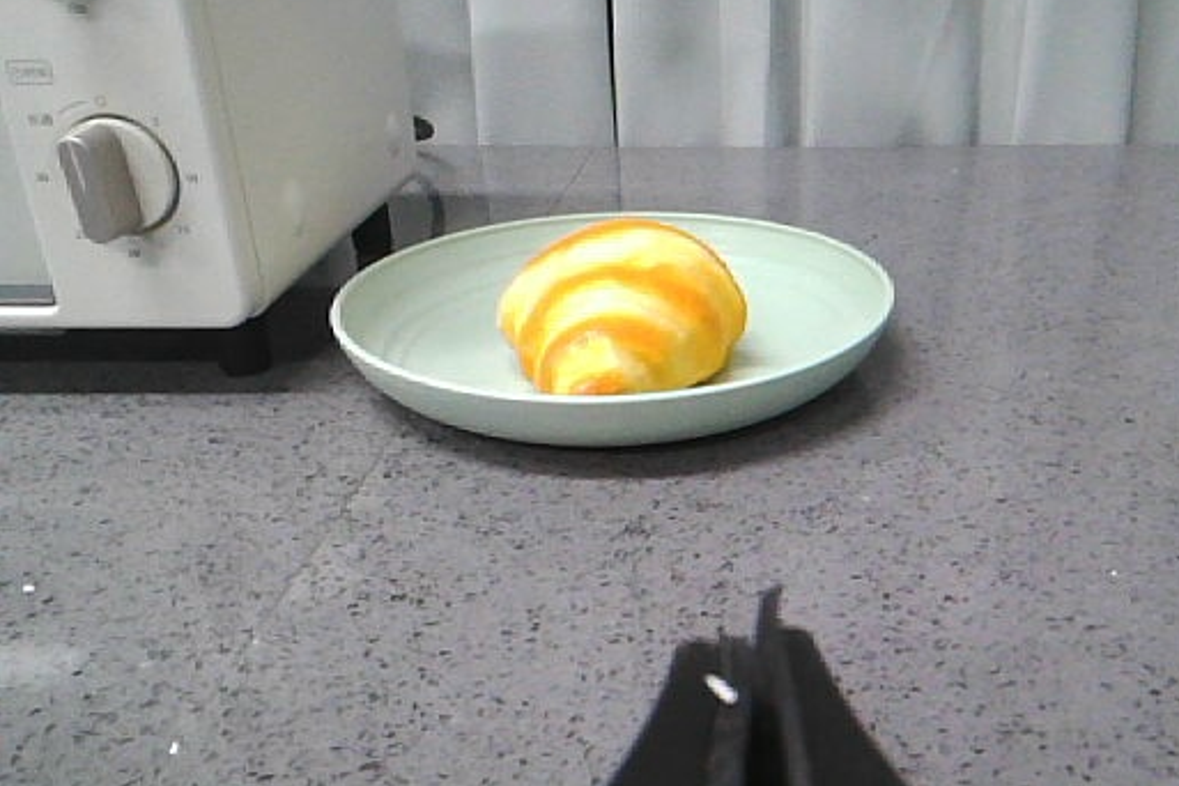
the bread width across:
82 millimetres
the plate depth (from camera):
420 millimetres
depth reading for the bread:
349 millimetres
